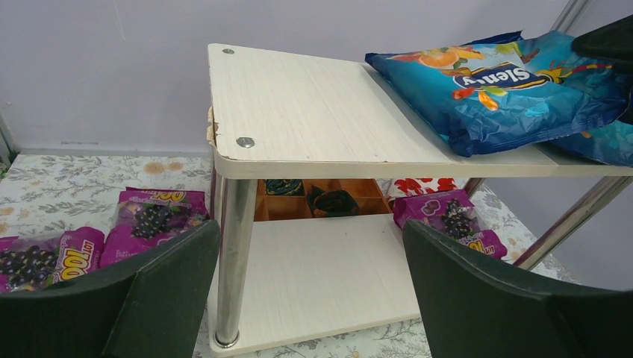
Which side of the fingers is the silver post at (610, 186) on, and how far over in millimeters? Answer: Around 365 mm right.
How far is the silver post at (610, 186) in front of your fingers, counting only the direction they point in millimeters? Answer: It's 168 mm.
